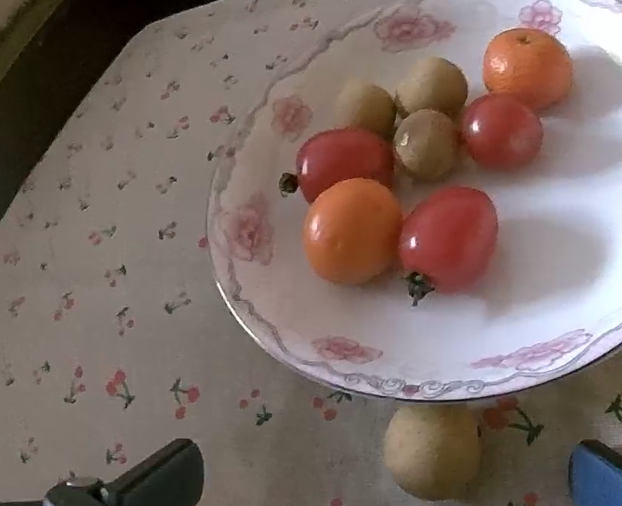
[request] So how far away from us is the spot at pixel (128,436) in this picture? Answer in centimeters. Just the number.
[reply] 21.4
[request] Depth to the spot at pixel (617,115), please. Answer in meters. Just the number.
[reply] 0.182
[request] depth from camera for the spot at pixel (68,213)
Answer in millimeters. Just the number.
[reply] 316
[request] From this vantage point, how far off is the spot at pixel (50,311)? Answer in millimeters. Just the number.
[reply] 276
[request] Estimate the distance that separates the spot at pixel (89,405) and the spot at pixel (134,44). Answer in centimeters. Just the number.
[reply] 30.7
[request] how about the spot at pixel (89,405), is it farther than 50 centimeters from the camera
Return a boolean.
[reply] false
